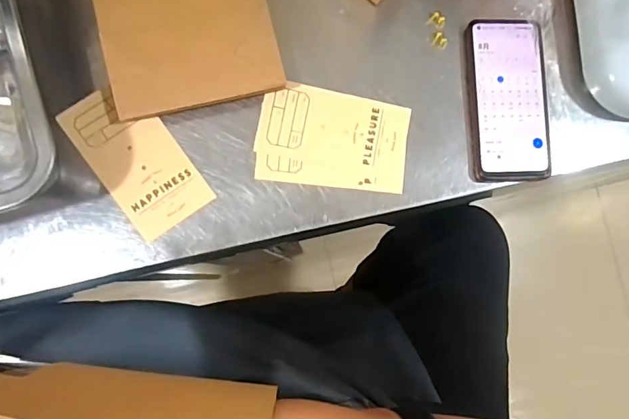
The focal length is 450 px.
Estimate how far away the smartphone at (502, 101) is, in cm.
44.7
